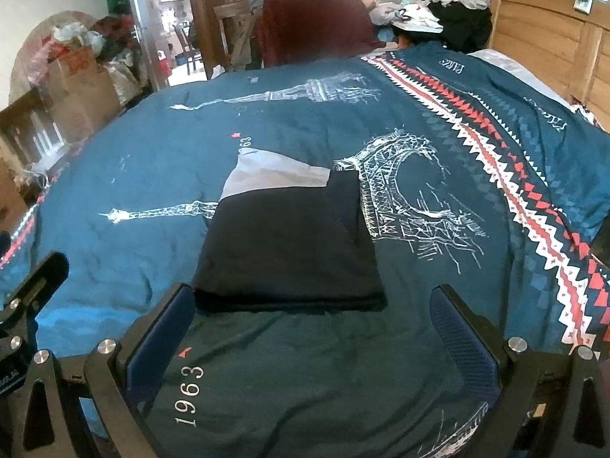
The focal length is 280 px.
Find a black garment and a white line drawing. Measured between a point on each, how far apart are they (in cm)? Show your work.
Black garment: pixel (278, 248), depth: about 39.2 cm
White line drawing: pixel (443, 229), depth: about 40.6 cm
Gap in the image plane: about 25.4 cm
Depth gap = 40.6 - 39.2 = 1.4 cm
Straight-line distance = sqrt(gap in the image plane^2 + depth gap^2) = sqrt(25.4^2 + 1.4^2) = 25.4 cm
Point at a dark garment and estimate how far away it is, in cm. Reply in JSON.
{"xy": [468, 28], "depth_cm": 103.4}
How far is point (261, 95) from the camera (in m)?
0.95
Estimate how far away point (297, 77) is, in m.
1.08
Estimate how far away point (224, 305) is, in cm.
35.1
